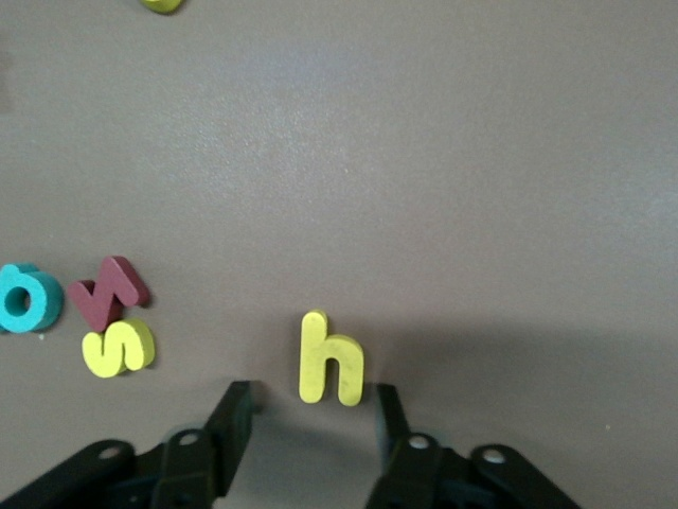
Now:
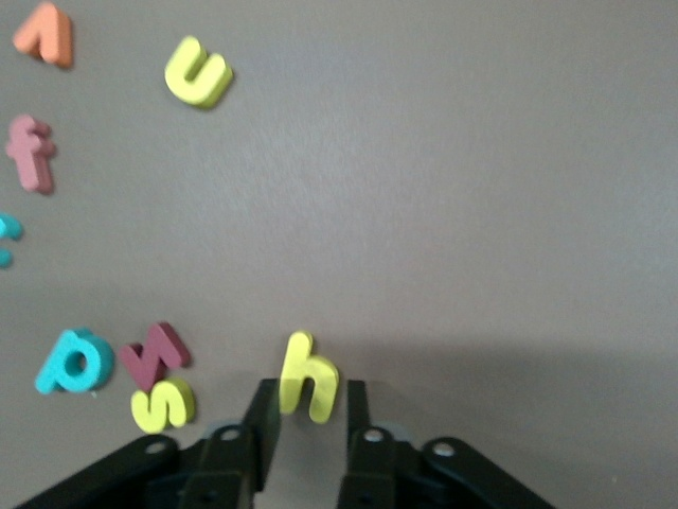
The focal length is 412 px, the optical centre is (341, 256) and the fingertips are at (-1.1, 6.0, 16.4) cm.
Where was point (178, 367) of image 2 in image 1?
[136, 306]
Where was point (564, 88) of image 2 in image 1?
out of view
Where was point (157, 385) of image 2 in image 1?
[111, 326]
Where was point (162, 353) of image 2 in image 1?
[117, 290]
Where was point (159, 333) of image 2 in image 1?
[113, 267]
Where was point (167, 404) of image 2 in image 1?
[124, 347]
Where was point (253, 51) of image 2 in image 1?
out of view
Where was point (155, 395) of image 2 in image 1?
[109, 336]
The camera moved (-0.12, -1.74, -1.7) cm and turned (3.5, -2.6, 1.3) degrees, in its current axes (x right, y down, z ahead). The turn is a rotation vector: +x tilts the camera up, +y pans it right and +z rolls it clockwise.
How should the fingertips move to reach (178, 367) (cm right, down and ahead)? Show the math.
In image 1: (136, 306)
Lens distortion: small
Corrected for the turn = (136, 306) rotated by (-3.5, 2.6, -1.3) degrees = (158, 335)
Parallax in y = 335 - 367 = -32 px
Pixels from centre = 335 - 256 = 79 px
Depth = (focal length · move down - pixels from centre · move ahead) / parallax = (412 · (-1.74) - 79 · (-1.7)) / (-32) = (-716.88 - (-134.3)) / (-32) = -582.58 / (-32) = 18.2 cm
Right of the camera = (x - centre x) · depth / focal length = (178 - 341) · 18.2 / 412 = -7.2 cm
Down from the camera = (y - centre y) · depth / focal length = (367 - 256) · 18.2 / 412 = 4.9 cm
From the fingertips = (right, down, depth) - fingertips = (-7.2, 4.9, 18.2) - (-1.1, 6.0, 16.4) = (-6.1, -1.1, 1.8) cm
Is that point where the fingertips would close? no
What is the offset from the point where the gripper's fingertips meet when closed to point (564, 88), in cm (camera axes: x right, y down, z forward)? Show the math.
In image 1: out of view, so can't triangulate
Estimated depth ≈ 16.5 cm
Right of the camera = (x - centre x) · depth / focal length = (564 - 341) · 16.5 / 412 = 8.9 cm
Down from the camera = (y - centre y) · depth / focal length = (88 - 256) · 16.5 / 412 = -6.7 cm
From the fingertips = (right, down, depth) - fingertips = (8.9, -6.7, 16.5) - (-1.1, 6.0, 16.4) = (10.0, -12.7, 0.1) cm
Is that point where the fingertips would close? no
